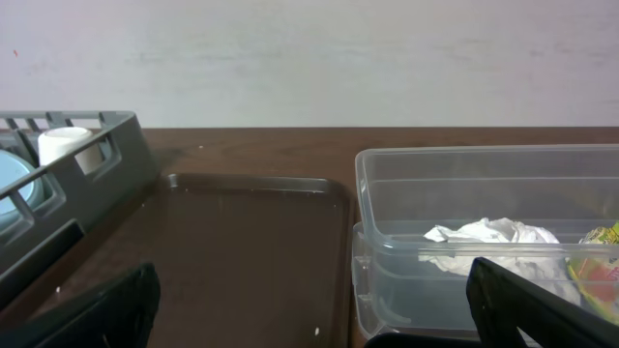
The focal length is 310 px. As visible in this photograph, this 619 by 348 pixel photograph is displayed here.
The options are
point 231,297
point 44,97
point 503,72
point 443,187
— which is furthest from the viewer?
point 44,97

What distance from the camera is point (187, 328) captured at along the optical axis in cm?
26.2

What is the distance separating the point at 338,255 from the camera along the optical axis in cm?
32.1

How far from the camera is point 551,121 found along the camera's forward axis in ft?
1.825

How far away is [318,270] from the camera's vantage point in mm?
307

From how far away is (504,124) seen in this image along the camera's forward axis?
571 mm

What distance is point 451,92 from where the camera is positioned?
0.555m

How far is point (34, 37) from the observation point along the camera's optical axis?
1.994 ft

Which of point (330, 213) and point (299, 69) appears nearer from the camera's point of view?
point (330, 213)

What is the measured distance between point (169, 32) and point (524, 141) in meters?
0.646

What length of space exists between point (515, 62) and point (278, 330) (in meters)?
0.549

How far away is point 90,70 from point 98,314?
717 mm

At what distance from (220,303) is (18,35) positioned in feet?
2.303

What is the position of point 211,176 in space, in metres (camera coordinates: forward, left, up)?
(0.462, 0.140, -0.005)

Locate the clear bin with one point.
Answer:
(484, 243)

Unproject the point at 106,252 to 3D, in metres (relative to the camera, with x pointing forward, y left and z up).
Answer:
(0.349, 0.224, -0.090)

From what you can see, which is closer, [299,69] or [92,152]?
[92,152]

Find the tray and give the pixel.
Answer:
(252,252)

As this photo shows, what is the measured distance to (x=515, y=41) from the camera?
1.641 ft
